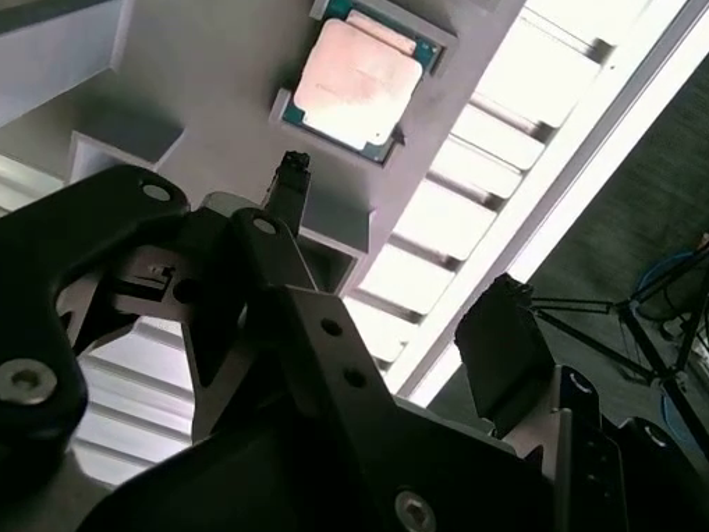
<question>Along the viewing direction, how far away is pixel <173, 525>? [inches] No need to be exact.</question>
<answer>2 in</answer>
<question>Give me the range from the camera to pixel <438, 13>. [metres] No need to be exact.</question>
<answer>0.22 m</answer>
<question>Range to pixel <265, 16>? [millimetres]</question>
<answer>226 mm</answer>
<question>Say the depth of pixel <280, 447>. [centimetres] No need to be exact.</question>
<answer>7 cm</answer>
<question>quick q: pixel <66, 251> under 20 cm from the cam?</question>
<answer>Yes</answer>
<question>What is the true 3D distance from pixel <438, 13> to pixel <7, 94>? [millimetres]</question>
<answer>156 mm</answer>
